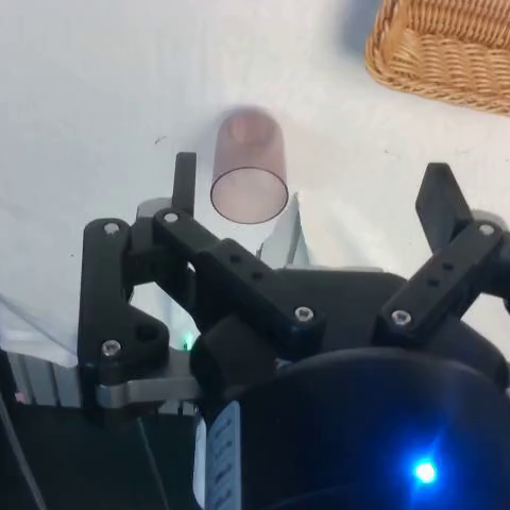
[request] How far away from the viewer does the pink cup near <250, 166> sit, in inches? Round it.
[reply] 22 inches or so.
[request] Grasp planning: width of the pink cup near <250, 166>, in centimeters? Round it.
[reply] The pink cup near <250, 166>: about 6 centimeters.
